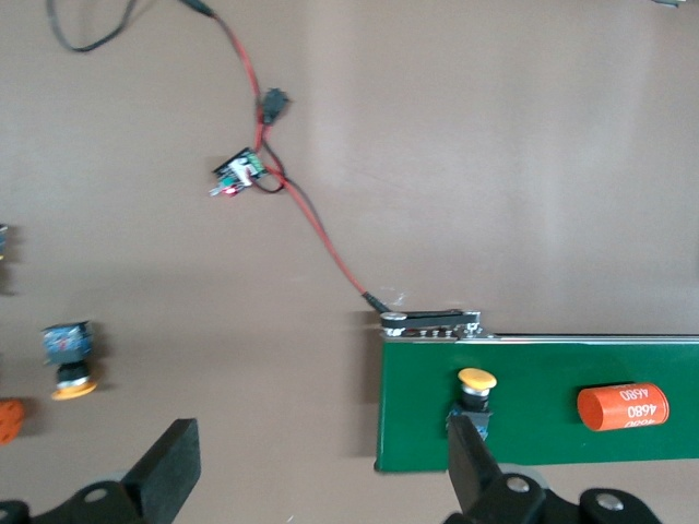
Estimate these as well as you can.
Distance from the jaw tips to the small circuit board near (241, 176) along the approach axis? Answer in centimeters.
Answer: 31.6 centimeters in the pointing direction.
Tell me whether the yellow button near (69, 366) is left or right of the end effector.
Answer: My answer: left.
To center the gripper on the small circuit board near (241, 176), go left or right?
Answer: Easy: left.
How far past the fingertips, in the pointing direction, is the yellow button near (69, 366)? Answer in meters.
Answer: Still 0.283 meters.
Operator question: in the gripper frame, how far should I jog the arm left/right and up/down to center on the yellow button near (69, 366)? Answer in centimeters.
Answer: Go 29.7 centimeters to the left and 7.1 centimeters down.
